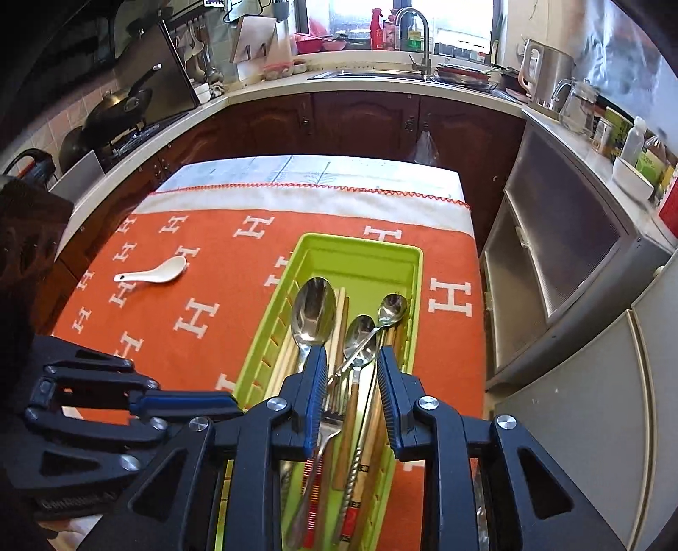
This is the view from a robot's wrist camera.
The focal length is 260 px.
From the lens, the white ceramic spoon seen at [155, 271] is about 28.1cm away.
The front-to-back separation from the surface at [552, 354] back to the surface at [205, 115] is 13.1cm.
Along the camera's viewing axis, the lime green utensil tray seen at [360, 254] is 25.3cm out.
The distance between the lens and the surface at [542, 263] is 54.1cm.
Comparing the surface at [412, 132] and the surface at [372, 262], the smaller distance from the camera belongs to the surface at [372, 262].
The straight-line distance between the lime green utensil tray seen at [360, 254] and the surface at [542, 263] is 56.8cm.
